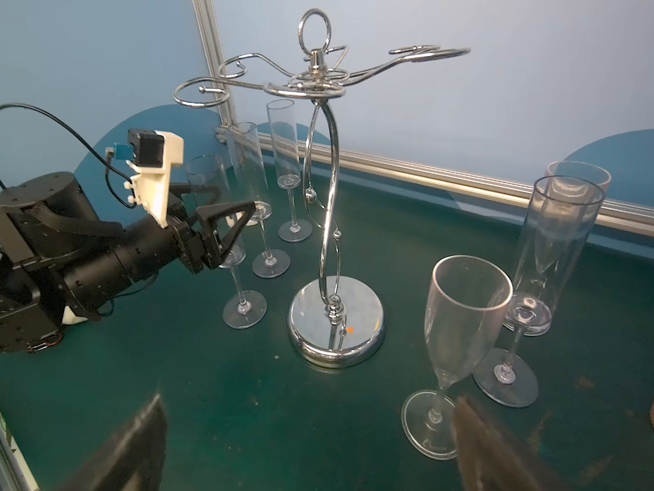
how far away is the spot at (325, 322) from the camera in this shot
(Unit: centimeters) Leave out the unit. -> 46.4
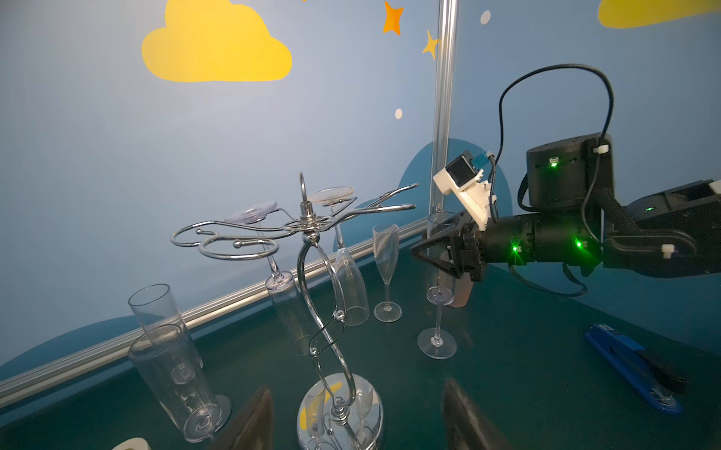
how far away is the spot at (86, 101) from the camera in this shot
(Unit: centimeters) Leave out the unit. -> 38.7
